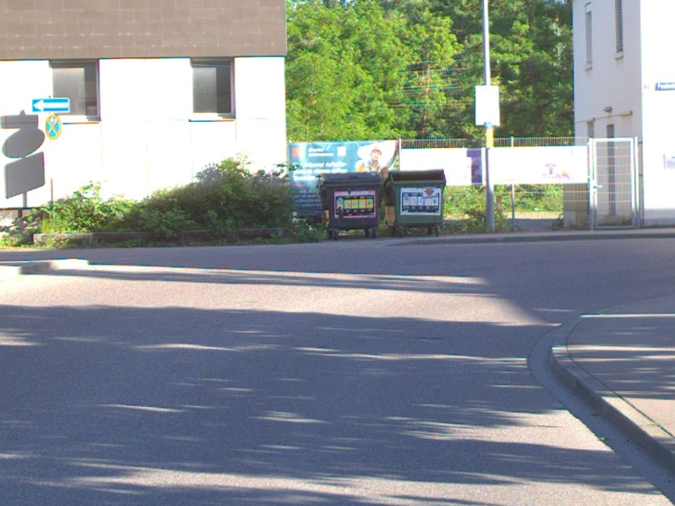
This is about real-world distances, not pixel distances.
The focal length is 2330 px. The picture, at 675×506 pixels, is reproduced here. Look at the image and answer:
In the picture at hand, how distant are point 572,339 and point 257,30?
30149 millimetres

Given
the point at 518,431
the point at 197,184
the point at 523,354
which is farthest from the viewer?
the point at 197,184

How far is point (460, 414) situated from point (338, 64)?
6084cm

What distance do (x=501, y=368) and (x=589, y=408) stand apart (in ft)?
9.73

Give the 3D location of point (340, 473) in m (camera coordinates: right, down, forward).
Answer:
(0.01, 1.12, 11.91)

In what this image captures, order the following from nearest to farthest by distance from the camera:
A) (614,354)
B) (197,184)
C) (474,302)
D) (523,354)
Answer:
(614,354) < (523,354) < (474,302) < (197,184)

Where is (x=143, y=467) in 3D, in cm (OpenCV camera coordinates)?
(-100, 110, 1205)

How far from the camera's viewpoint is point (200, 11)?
50.3 m

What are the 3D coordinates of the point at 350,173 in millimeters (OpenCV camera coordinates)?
(283, -1685, 49812)

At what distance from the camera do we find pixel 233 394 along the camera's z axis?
629 inches

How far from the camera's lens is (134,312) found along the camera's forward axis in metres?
24.7

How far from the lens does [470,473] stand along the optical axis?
39.0 feet

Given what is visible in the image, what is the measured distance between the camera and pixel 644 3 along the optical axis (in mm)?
54658

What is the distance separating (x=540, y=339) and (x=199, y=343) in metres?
3.11

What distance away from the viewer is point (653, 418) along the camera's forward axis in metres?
13.7

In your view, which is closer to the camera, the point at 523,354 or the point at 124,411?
the point at 124,411

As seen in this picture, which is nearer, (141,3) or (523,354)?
(523,354)

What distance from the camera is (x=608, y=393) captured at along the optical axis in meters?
15.7

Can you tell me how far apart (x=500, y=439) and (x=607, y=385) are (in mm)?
2315

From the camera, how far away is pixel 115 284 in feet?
98.1

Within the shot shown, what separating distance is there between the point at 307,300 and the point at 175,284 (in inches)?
138

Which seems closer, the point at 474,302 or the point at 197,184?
the point at 474,302

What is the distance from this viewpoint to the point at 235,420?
14.3 meters
